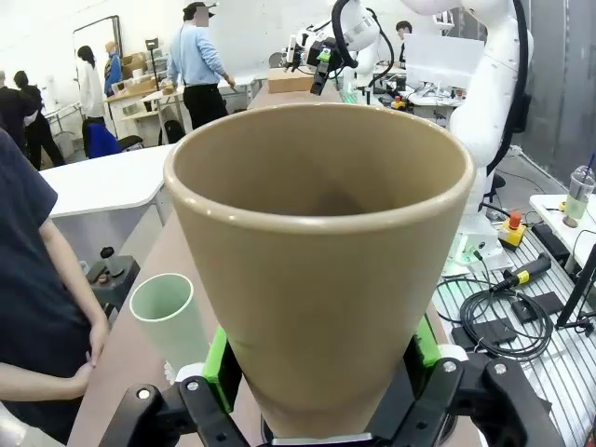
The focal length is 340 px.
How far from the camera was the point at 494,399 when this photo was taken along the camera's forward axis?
0.264ft

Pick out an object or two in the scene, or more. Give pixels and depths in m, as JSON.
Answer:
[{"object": "held cup", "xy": [326, 262], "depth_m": 0.061}]

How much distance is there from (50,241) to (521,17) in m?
1.091

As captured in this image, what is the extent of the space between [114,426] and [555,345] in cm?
83.6

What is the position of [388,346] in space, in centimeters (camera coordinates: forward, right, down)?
(8.6, 2.5, 3.3)

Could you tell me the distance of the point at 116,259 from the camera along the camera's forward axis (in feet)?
5.059

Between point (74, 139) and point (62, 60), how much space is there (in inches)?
56.25

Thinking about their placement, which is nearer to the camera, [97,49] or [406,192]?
[406,192]

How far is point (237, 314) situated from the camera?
8.0 centimetres

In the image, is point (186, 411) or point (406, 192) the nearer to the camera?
point (186, 411)

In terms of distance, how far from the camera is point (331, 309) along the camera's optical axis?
0.225 feet

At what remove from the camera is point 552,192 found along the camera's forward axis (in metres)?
2.510

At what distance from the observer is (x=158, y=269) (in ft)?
2.288

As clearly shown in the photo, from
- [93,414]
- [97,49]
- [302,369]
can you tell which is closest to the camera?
[302,369]

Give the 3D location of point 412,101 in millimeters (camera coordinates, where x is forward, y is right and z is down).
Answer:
(2070, 771, -843)

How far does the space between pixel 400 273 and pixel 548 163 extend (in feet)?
12.515

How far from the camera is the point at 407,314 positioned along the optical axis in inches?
3.11

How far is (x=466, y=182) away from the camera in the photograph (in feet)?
0.218
